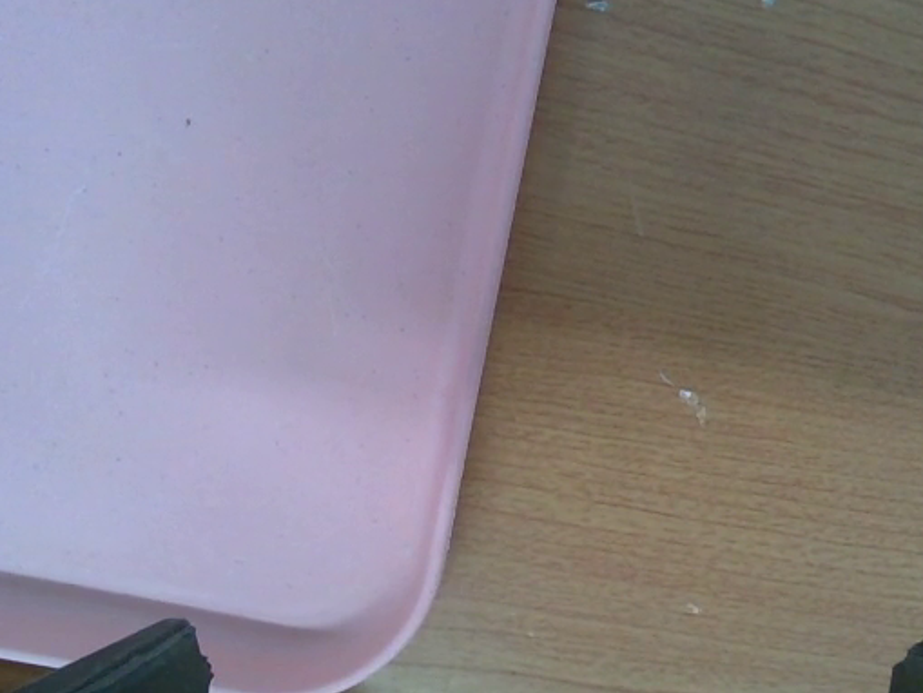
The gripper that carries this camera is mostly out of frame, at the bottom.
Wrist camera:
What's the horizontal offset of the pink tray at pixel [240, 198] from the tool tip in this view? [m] 0.065 m left, roughly.
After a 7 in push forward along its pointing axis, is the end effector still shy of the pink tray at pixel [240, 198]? No.
